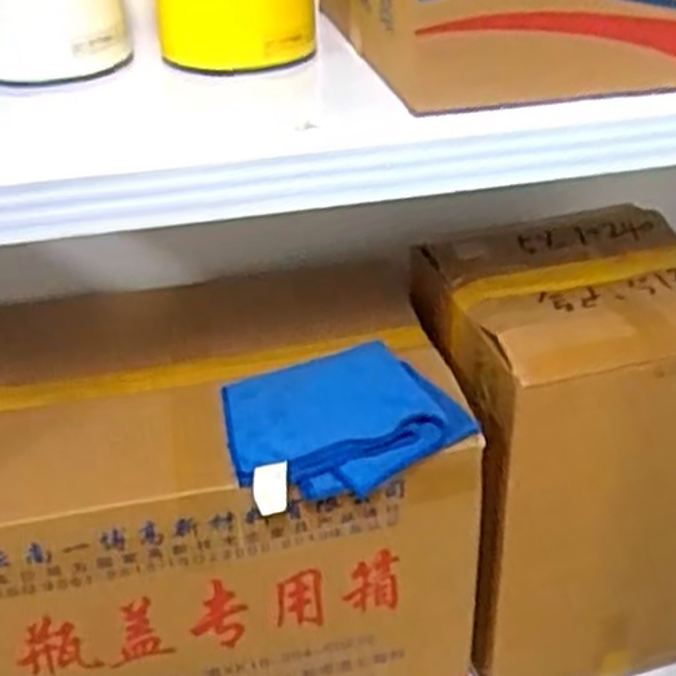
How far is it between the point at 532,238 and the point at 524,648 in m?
0.49

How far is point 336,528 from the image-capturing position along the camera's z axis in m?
0.90

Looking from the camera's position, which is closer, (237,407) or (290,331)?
(237,407)

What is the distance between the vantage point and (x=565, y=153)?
28.79 inches

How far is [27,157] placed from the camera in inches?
37.76

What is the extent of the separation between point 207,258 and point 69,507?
433mm

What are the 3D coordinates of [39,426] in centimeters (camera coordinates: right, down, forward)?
(-32.2, 9.5, 97.2)

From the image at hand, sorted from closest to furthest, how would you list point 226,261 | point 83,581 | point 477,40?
point 477,40 < point 83,581 < point 226,261

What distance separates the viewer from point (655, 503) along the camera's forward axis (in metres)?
1.02

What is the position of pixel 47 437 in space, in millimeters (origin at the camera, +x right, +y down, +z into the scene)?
(-308, 105, 956)

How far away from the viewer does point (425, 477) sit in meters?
0.89

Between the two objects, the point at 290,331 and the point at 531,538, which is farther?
the point at 290,331

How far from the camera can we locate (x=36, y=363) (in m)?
1.19

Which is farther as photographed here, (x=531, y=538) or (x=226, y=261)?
(x=226, y=261)

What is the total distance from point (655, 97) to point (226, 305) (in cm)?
64.5

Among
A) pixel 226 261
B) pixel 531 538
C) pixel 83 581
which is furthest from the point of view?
pixel 226 261

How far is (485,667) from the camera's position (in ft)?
3.60

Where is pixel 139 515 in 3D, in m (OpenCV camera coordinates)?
(-0.187, 0.166, 0.850)

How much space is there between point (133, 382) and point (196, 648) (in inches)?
11.61

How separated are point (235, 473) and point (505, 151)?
0.39 m

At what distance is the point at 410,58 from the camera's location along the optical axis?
0.74 metres

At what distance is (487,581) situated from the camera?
103.4cm

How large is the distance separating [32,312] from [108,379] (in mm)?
245
